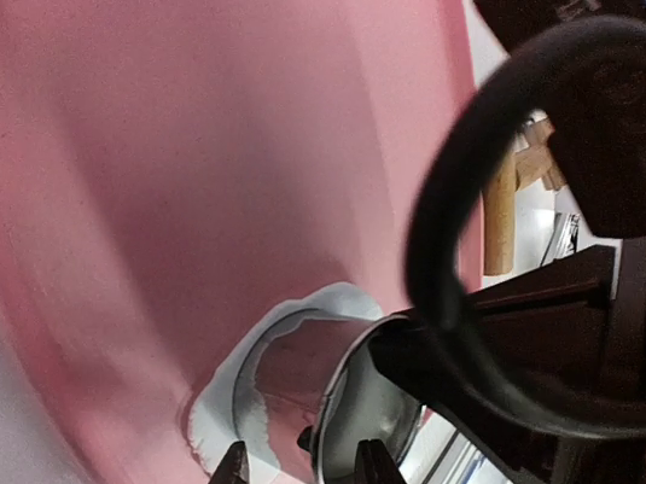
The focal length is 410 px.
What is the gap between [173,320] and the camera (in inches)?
3.89

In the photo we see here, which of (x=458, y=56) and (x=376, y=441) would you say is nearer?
(x=376, y=441)

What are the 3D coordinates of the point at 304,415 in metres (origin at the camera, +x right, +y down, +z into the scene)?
(-0.005, 0.045, 0.099)

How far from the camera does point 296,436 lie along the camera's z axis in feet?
0.33

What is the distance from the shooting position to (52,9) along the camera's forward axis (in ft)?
0.21

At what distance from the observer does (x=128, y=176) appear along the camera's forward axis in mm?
85

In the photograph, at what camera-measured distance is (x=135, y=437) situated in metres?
0.09

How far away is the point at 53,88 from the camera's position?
2.70 inches

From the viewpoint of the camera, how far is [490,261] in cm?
23.7

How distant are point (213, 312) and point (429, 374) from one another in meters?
0.07

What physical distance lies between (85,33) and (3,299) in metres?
0.06

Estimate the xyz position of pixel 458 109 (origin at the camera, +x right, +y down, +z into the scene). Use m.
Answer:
(0.076, -0.074, 0.214)

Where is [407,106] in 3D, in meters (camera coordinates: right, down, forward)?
(0.037, -0.059, 0.172)

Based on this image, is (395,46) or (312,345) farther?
(395,46)

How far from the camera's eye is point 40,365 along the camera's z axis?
0.238ft

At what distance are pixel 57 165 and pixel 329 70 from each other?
0.302 ft

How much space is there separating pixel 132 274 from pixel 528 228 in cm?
38.5

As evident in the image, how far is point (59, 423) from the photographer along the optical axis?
7.6 cm

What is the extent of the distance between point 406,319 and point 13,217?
110 mm

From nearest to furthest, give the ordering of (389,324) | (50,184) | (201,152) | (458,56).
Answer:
(50,184) → (201,152) → (389,324) → (458,56)

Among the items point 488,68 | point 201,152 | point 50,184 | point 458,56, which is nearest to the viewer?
point 50,184

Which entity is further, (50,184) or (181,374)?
(181,374)

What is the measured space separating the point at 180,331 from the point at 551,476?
102 mm
